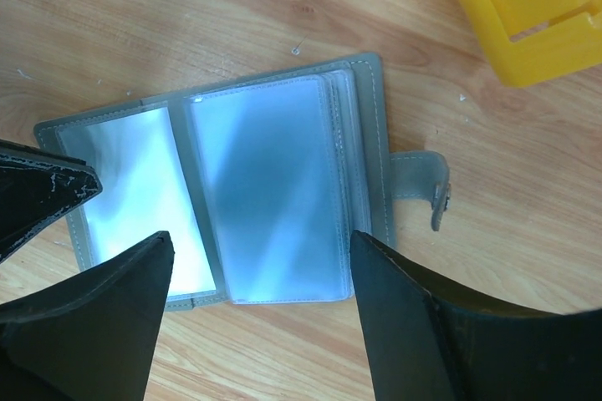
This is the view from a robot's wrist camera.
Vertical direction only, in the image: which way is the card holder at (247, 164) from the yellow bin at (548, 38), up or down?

down

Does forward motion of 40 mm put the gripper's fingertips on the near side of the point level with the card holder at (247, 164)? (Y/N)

N

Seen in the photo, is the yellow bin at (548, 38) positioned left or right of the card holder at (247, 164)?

right

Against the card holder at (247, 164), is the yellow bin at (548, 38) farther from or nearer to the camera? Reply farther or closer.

closer

